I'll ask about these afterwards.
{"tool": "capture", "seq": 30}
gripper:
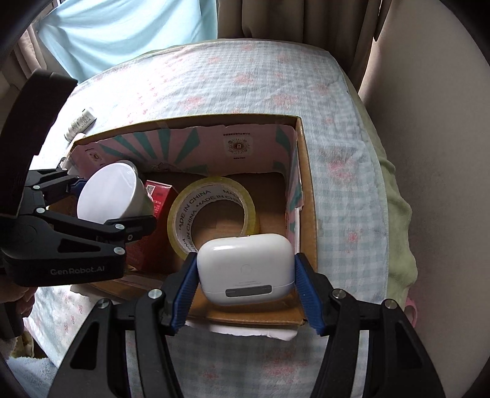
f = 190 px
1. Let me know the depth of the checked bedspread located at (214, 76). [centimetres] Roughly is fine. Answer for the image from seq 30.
34 cm.
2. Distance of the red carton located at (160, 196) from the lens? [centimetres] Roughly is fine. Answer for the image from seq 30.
20 cm.
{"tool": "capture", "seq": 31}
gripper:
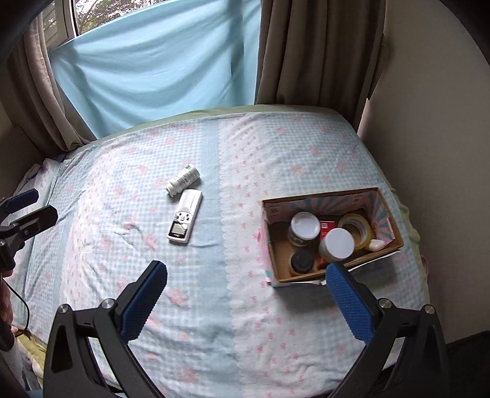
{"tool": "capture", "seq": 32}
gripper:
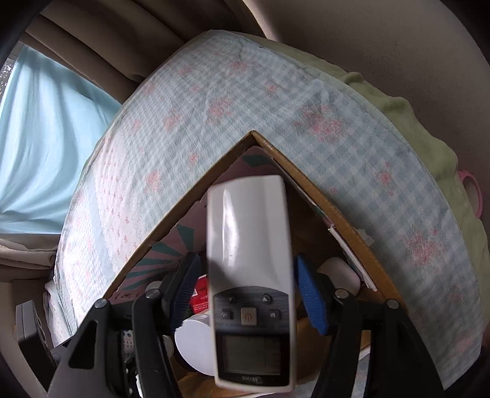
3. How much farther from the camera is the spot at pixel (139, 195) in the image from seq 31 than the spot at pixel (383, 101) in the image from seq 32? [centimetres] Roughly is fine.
36 cm.
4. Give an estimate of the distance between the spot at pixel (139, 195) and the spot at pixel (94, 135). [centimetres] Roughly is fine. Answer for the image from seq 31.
93 cm.
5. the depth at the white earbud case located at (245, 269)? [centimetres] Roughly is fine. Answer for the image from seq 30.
10 cm.
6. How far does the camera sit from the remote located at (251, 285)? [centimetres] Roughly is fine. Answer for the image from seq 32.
10 cm.
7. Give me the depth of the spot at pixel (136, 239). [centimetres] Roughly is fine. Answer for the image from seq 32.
31 cm.
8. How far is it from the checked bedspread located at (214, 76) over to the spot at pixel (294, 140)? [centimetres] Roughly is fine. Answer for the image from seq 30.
32 cm.
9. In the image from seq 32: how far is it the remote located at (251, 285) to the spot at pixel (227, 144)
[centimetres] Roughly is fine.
21 cm.
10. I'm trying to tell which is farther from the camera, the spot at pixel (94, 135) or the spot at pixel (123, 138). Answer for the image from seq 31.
The spot at pixel (94, 135).
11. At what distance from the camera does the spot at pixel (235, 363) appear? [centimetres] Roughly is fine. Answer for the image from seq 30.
16 cm.
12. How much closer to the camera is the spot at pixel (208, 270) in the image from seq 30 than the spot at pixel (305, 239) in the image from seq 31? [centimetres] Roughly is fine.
30 cm.
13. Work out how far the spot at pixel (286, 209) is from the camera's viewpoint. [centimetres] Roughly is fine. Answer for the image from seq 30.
20 cm.
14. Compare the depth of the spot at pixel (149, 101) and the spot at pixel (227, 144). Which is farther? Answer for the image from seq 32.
The spot at pixel (149, 101).
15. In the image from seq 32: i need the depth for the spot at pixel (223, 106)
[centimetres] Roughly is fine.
27 cm.
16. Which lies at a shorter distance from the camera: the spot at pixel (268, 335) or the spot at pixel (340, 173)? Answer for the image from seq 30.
The spot at pixel (268, 335).
